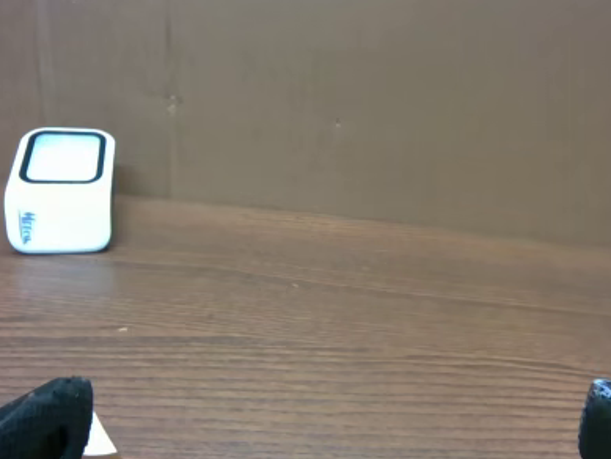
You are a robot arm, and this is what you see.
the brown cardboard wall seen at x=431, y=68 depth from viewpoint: 582 mm.
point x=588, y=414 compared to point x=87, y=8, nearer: Point x=588, y=414.
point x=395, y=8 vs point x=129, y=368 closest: Point x=129, y=368.
